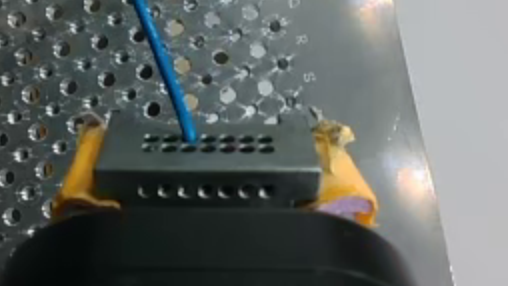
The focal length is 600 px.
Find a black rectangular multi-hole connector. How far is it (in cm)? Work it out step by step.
Location: (247, 167)
Endpoints: (99, 159), (319, 162)
Size in the image = √((319 − 99)² + (162 − 159)²) = 220 px
Actual size ≈ 4.1 cm
Distance = focal length × actual size / size in the image = 600 × 4.1 / 220 = 11.2 cm
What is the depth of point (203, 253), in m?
0.080
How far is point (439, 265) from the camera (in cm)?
31.5
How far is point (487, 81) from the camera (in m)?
0.323
